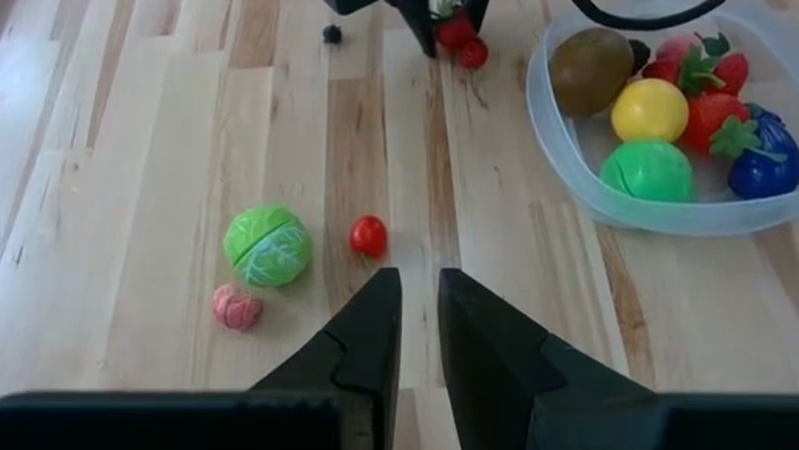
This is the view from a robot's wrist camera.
Query: Aligning with the kiwi. Lateral correction? Vertical correction (cm)?
Result: 12.2 centimeters right, then 3.4 centimeters up
Query: distance from fingertips to the purple eggplant (cm)?
Result: 28.4 centimeters
Query: vertical offset of the lemon @ (651, 102) from the tool axis in the tool frame (cm)?
Result: 1.1 centimeters up
Query: Tell me the sideways offset of the green leafy ball @ (266, 238) relative to the end effector. Use cm.
Result: 7.6 centimeters left
Query: How much left-right adjustment before the fingers are lined up with the lemon @ (651, 102) (cm)?
Result: 15.6 centimeters right
Query: How far is the kiwi beyond where the jaws currently end, along the gripper axis (cm)?
Result: 23.1 centimeters
